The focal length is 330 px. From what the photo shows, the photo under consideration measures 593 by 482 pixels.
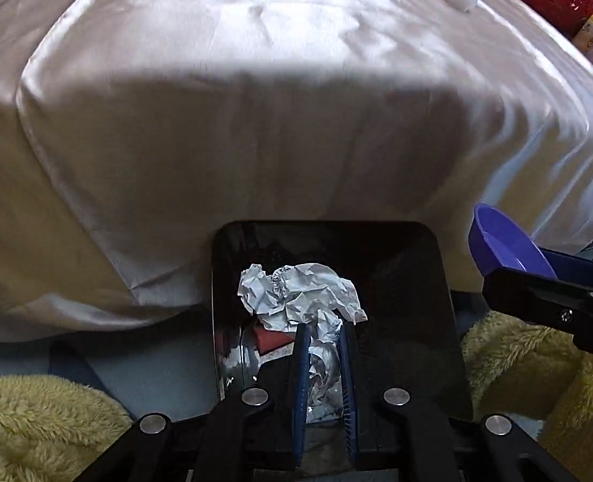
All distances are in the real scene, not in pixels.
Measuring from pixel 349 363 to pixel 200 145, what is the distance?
0.116 metres

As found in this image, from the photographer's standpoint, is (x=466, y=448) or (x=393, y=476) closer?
(x=466, y=448)

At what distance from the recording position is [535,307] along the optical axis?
9.6cm

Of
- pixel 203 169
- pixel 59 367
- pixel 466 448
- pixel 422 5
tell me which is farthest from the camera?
pixel 59 367

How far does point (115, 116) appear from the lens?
119mm

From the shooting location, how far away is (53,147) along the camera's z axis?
0.390 ft

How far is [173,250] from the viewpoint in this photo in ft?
0.771

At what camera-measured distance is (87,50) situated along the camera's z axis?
10.7cm

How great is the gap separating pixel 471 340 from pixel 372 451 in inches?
13.88

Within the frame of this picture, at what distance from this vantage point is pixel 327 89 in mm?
132

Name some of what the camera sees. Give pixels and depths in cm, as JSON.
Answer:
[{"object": "black bin", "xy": [411, 280], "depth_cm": 26.3}, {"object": "white cloth-covered table", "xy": [271, 82], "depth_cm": 12.5}]

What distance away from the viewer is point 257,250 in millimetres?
245

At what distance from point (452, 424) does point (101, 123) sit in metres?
0.165

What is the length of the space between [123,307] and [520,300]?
306mm

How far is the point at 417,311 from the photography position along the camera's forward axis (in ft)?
0.829

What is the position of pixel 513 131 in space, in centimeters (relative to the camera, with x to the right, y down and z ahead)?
(13.3, -7.0, 16.5)

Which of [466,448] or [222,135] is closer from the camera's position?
[466,448]

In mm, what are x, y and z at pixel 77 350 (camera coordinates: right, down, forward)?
(-316, 150, 376)
